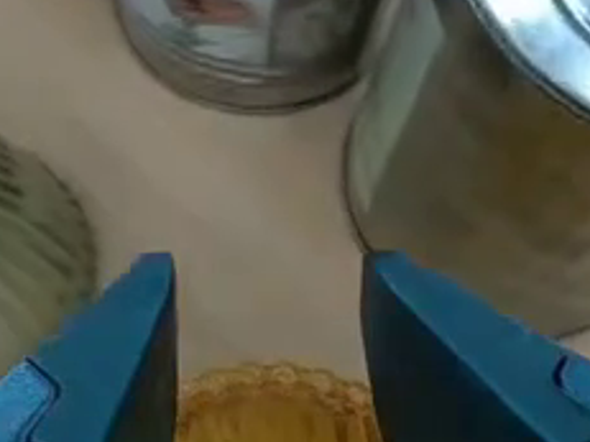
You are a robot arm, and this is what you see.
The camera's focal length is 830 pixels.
Q1. how far away is the spot at (236,103) from the camera in this shot
A1. about 0.200 m

Q2. Depth comparison between the spot at (220,358) and the spot at (83,8): which is farther?
A2. the spot at (83,8)

Q3. Compared with the spot at (499,364), is the spot at (111,256) farther from the camera? Return a boolean.
A3. true

Q4. The spot at (111,256) is how far from the spot at (220,358)?
A4. about 0.034 m

Q5. the camera and the spot at (261,162) more than 0.13 m apart? Return a boolean.
A5. true

